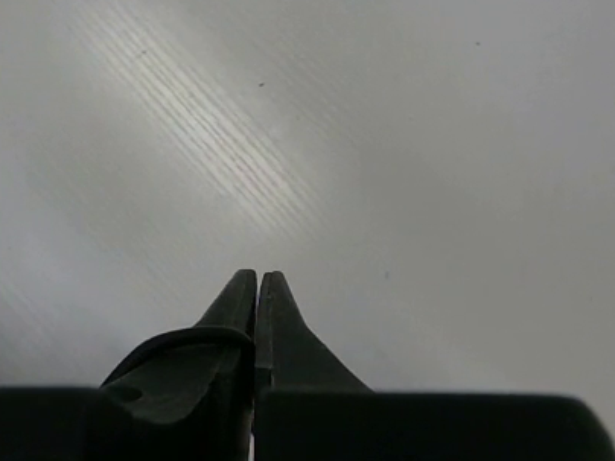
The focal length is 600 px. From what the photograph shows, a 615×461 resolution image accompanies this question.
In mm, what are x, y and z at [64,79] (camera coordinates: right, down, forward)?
(-138, -86, 330)

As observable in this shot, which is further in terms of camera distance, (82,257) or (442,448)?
(82,257)

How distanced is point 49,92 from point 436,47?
0.220m

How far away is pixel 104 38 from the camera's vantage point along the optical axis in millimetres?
331

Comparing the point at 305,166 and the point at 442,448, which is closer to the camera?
the point at 442,448

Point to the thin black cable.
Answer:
(181,338)

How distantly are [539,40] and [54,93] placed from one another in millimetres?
275

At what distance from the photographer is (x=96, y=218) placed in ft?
1.067

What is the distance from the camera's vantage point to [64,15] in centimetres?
33.2

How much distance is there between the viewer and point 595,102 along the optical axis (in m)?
0.332

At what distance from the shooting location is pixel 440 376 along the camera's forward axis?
0.322 m

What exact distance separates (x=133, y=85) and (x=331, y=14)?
0.390 feet

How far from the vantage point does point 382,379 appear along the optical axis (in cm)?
32.2

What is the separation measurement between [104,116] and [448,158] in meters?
0.193

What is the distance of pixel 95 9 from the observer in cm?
33.2

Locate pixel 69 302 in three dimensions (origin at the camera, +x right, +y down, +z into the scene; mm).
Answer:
(-131, 39, 323)

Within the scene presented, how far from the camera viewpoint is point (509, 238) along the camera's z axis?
1.073 ft
